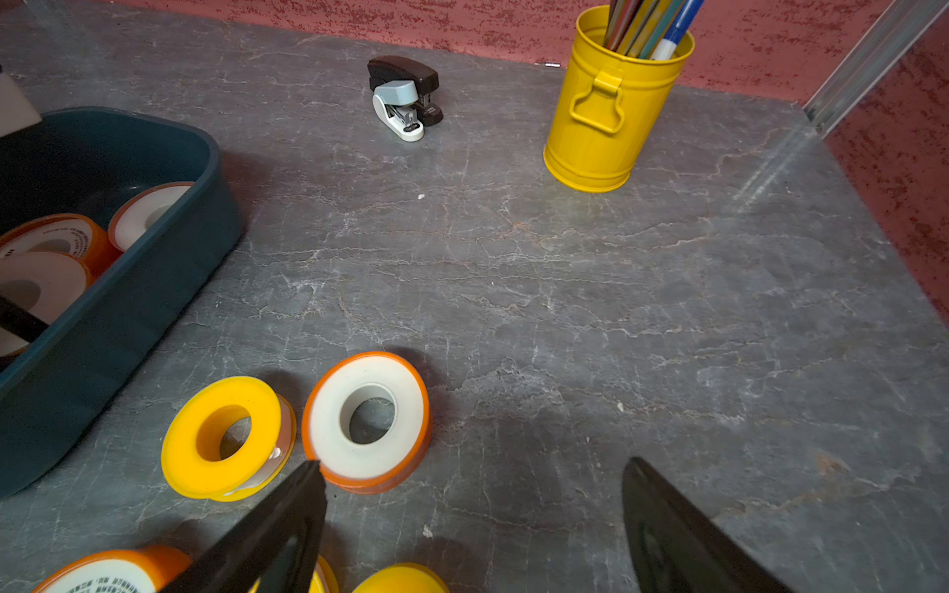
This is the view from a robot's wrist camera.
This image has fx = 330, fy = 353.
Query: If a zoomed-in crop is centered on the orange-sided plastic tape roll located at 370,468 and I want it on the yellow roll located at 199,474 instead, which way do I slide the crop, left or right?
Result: left
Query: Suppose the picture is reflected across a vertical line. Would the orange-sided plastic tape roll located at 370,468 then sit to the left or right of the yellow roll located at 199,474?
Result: left
